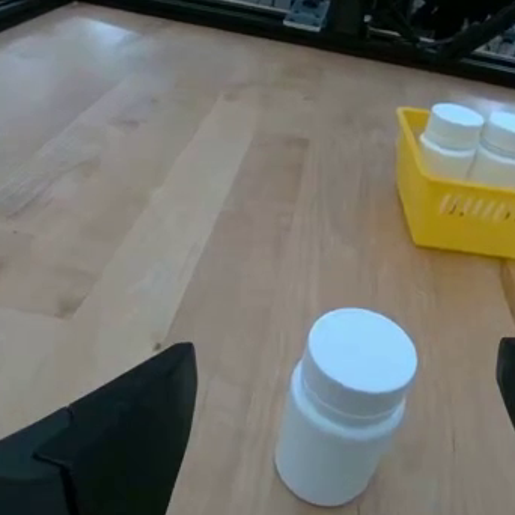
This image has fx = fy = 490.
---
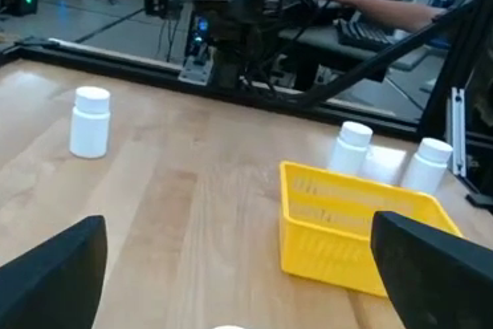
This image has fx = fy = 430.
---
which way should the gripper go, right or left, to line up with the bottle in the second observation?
left

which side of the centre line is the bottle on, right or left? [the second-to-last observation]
right

